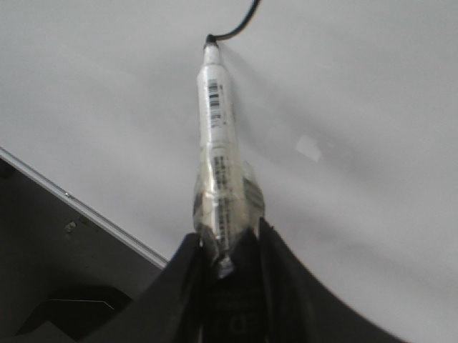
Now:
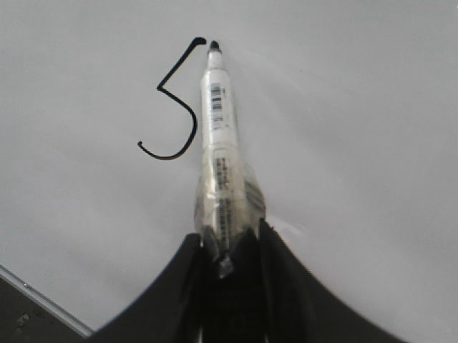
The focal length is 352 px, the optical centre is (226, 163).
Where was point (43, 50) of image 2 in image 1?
out of view
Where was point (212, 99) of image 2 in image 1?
moved
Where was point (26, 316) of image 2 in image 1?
[72, 223]
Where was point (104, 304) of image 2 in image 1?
[148, 214]
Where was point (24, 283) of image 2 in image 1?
[65, 192]
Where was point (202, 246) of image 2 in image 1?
on the gripper
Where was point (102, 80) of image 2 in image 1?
out of view
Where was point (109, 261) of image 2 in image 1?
[151, 171]
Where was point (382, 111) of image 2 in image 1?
out of view
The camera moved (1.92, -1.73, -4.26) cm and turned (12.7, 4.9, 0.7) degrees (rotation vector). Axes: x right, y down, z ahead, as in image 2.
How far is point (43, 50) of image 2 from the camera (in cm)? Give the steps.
Match in image 1: out of view, so can't triangulate
Depth ≈ 22.6 cm
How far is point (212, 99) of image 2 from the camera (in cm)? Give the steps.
Match in image 1: it moved, so can't triangulate
Depth ≈ 16.4 cm
